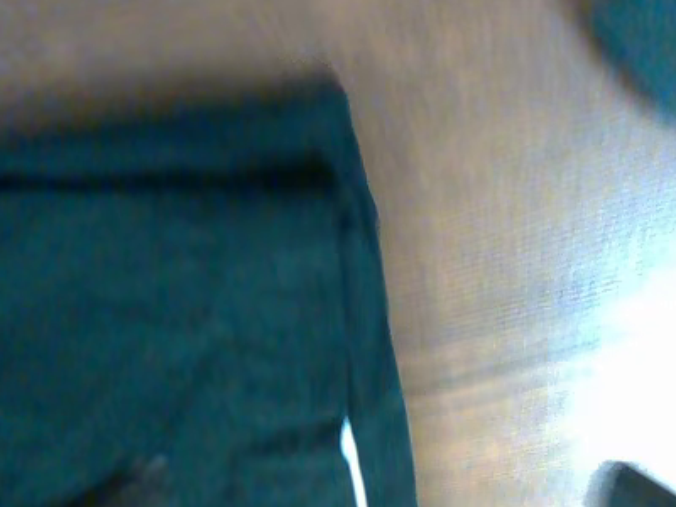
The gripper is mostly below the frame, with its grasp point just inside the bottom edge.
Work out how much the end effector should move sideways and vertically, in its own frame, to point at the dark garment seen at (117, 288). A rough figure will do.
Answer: left by 4 inches, then down by 1 inch
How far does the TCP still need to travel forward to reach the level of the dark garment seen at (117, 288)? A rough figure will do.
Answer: ~6 inches
